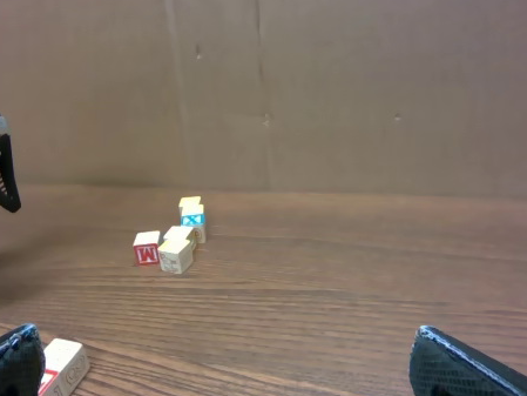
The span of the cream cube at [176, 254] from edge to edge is 3.8cm.
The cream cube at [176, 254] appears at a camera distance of 44.1cm.
